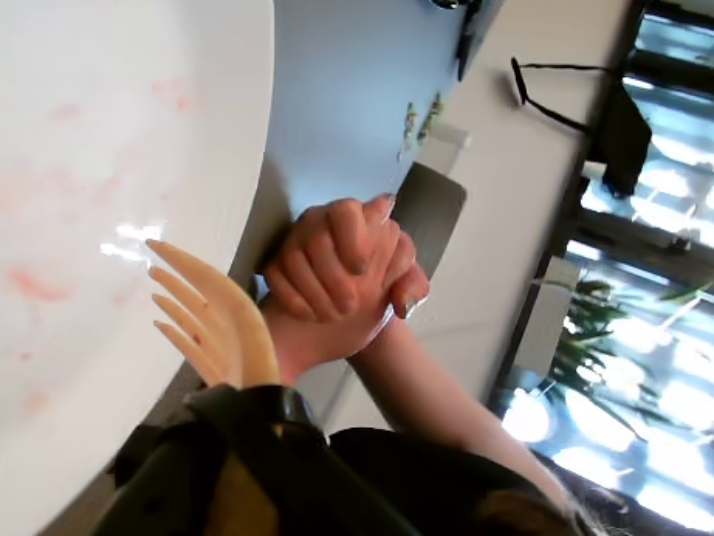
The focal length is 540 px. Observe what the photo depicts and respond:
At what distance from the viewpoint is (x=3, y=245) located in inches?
6.35

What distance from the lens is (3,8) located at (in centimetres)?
13.5

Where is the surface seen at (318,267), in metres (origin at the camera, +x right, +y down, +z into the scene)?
(-0.025, -0.001, 0.346)

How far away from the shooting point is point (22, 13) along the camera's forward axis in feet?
0.464

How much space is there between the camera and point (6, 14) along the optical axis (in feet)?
0.449

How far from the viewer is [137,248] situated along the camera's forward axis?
22.9 cm

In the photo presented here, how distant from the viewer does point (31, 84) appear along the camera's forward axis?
15.3cm

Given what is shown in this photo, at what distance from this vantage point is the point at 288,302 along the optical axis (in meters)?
0.351

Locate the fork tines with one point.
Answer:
(202, 315)

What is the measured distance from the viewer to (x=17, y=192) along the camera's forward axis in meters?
0.160
